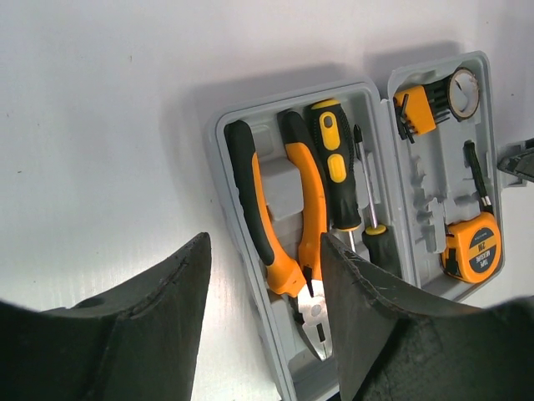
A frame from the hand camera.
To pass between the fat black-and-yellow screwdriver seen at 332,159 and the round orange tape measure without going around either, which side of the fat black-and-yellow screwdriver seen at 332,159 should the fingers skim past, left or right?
right
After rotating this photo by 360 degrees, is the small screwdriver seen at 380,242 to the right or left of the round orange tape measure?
left
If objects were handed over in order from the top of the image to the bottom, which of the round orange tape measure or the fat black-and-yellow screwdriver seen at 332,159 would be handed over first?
the fat black-and-yellow screwdriver
